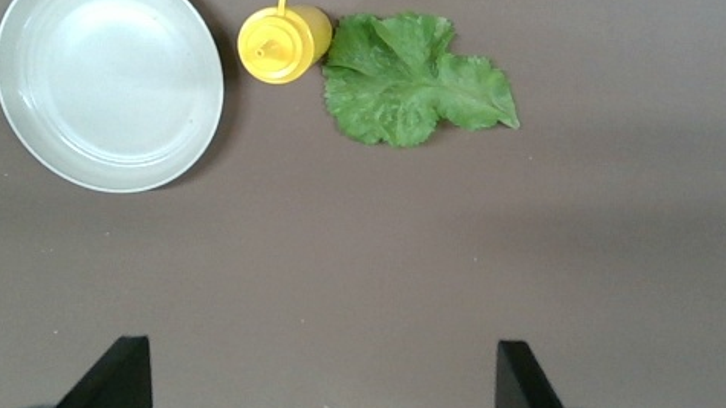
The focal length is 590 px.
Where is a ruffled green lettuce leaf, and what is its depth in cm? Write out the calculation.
Location: (416, 78)
Endpoints: (325, 82), (505, 77)
Apparent size = √((505 − 325)² + (82 − 77)²) = 180 px
Physical size ≈ 15.2 cm
Distance from the camera = focal length × physical size ÷ apparent size = 590 × 15.2 ÷ 180 = 49.8 cm
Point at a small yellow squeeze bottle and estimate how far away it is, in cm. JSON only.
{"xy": [283, 45], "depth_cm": 35.4}
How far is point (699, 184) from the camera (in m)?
0.510
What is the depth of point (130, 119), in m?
0.522
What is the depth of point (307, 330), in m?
0.566
